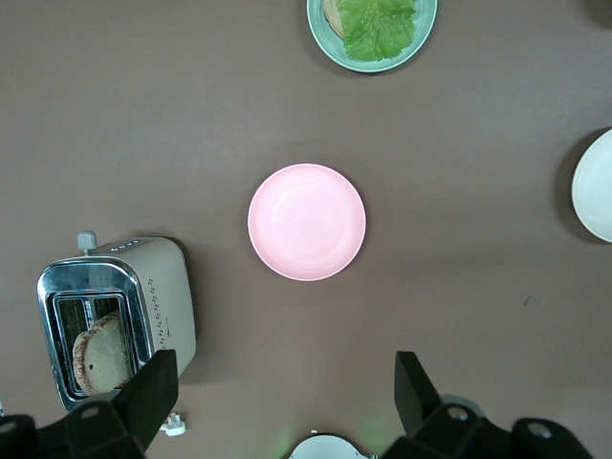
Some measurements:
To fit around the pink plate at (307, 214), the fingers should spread 20.0 cm.
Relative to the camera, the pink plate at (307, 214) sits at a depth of 64.1 cm.
